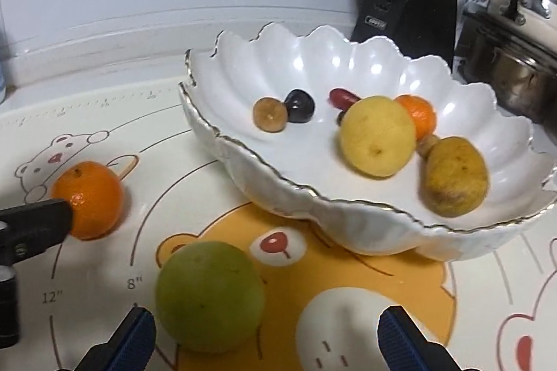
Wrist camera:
In a Cartesian frame with y pointing up over the image, would subtracting the y of the green fruit at <209, 296> from the y of the black knife block at <420, 16> give a negative or positive number?
positive
If a sensor reports each object's distance from the lens in meters, which reading would be higher, the green fruit at <209, 296> or the black knife block at <420, 16>?
the black knife block
If you counted objects on each side of the photo's vertical midline, which side's count, left or right, would leave out the black knife block at <420, 16>?
left
